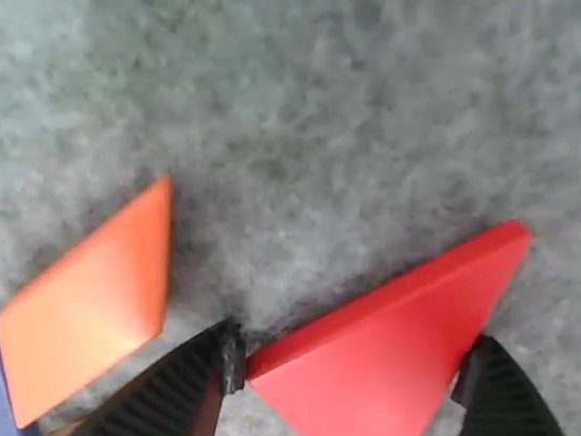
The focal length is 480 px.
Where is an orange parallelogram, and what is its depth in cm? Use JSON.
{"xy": [89, 308], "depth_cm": 10.1}
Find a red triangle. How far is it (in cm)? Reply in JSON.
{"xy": [395, 351], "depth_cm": 10.9}
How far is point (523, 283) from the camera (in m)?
0.103
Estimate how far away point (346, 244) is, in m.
0.098
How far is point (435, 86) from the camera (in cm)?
8.1
